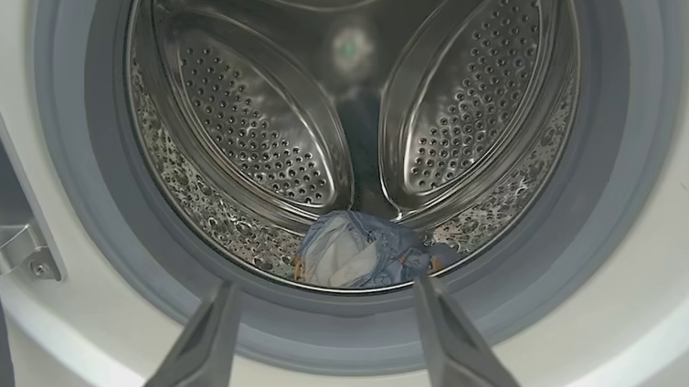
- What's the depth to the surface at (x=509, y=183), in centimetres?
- It's roughly 53.4 centimetres from the lens.
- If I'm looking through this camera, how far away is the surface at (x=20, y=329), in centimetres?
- Its depth is about 26.9 centimetres.
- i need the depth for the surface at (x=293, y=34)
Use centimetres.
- About 51.4 centimetres from the camera.
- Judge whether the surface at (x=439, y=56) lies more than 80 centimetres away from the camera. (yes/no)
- no
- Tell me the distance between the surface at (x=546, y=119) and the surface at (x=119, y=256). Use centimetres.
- I get 45.5 centimetres.
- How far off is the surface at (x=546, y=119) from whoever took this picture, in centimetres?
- About 51.4 centimetres.
